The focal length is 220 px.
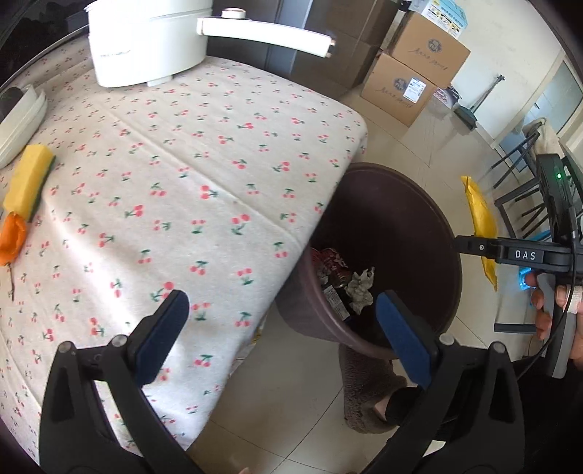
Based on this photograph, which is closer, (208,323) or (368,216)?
(208,323)

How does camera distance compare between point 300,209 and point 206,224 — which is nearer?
point 206,224

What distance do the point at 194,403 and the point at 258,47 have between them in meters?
0.622

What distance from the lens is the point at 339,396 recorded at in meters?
0.395

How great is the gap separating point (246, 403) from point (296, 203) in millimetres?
420

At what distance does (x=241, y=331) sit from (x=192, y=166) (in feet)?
0.488

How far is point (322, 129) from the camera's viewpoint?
0.851ft

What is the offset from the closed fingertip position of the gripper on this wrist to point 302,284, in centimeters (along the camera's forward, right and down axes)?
(8.0, 2.0, 1.8)

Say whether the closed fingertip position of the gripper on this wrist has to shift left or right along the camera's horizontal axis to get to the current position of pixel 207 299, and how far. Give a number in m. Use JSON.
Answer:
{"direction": "left", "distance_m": 0.050}

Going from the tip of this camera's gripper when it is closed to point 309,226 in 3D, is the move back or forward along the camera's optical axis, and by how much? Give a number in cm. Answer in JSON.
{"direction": "forward", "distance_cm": 5.7}

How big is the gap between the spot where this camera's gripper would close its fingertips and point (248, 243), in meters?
0.050

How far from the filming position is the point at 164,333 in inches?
3.01

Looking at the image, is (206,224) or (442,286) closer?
(206,224)

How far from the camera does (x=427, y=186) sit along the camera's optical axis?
0.777 m

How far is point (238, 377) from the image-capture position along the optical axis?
0.376 m

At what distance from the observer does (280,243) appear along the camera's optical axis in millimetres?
170

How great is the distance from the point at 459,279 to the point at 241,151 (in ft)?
1.096

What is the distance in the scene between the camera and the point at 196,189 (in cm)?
18.1

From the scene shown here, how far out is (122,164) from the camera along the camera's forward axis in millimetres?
178

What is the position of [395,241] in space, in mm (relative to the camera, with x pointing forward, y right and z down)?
(376, 211, 22)

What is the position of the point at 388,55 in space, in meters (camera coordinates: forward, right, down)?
(0.733, 0.507, -0.826)

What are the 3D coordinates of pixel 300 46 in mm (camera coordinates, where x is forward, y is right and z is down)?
(247, 27, -269)

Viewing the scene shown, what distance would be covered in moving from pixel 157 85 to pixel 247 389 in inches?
22.76

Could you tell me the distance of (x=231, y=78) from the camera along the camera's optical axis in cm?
29.6

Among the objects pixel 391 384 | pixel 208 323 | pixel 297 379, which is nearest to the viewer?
pixel 208 323

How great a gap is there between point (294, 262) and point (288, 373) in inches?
14.13

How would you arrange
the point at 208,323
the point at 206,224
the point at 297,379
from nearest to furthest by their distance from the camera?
the point at 208,323
the point at 206,224
the point at 297,379
